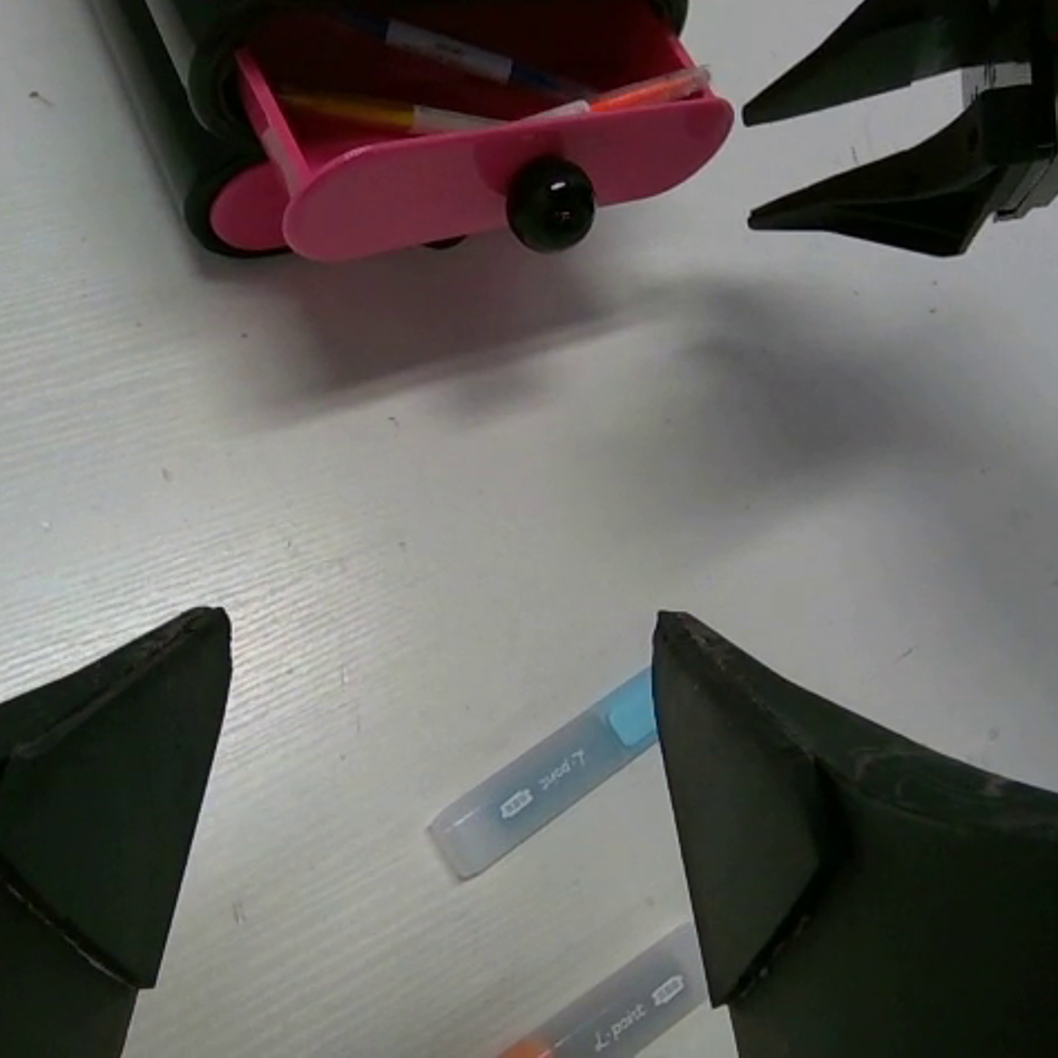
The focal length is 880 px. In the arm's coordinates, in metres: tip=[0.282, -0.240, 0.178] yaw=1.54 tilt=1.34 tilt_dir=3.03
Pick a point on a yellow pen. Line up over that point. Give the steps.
Yellow pen: at (382, 114)
Where the gripper would land: (290, 782)
Error right in the image ≈ -0.001 m
Error up in the image ≈ 0.213 m
Image right, in the arm's axes = (cos(yaw), sin(yaw)) = (cos(1.54), sin(1.54)) = (0.031, 1.000)
Image up, in the arm's axes = (-sin(yaw), cos(yaw)) = (-1.000, 0.031)
Move = error right × image right + error up × image up = -0.001 × (0.031, 1.000) + 0.213 × (-1.000, 0.031) = (-0.213, 0.006) m
New position = tip + move = (0.282, -0.240) + (-0.213, 0.006) = (0.069, -0.234) m
Length of the move = √((-0.213)² + 0.006²) = 0.213 m
Lined up to begin with (within 0.02 m)? 0.213 ≥ 0.02, so no
